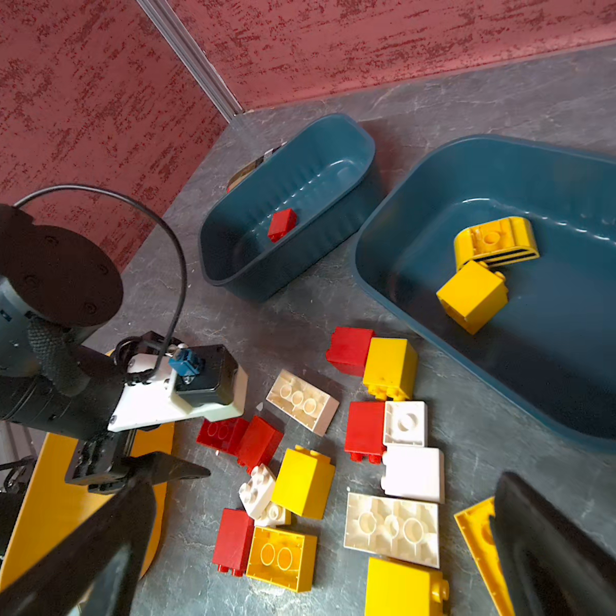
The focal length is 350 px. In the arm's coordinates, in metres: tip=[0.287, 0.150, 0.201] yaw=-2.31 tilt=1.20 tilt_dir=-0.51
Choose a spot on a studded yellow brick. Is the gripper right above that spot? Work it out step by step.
Studded yellow brick: at (473, 296)
Going straight down, the gripper lands at: (458, 548)
Gap right in the picture ≈ 0.056 m
Gap up in the picture ≈ 0.145 m
Picture right, in the arm's axes = (cos(yaw), sin(yaw)) = (cos(-2.31), sin(-2.31)) = (-0.674, -0.739)
Picture up, in the arm's axes = (-sin(yaw), cos(yaw)) = (0.739, -0.674)
Move = gap right × picture right + gap up × picture up = 0.056 × (-0.674, -0.739) + 0.145 × (0.739, -0.674) = (0.069, -0.139) m
Goal = tip + move = (0.287, 0.150) + (0.069, -0.139) = (0.356, 0.011) m
Distance to move = √(0.069² + (-0.139)²) = 0.155 m
Lined up (within 0.02 m)? 0.155 ≥ 0.02, so no
